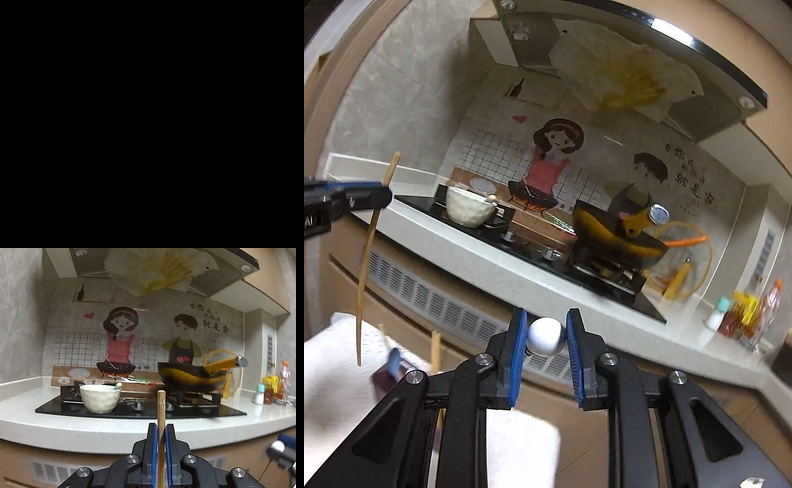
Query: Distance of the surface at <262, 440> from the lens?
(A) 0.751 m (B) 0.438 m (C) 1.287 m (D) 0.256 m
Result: B
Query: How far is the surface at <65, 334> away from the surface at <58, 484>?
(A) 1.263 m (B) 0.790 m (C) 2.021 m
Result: B
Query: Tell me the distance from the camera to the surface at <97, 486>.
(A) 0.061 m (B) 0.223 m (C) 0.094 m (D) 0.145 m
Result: A
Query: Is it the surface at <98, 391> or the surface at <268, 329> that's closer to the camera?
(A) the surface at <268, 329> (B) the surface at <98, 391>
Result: B
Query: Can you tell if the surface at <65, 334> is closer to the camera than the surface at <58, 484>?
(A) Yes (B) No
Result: B
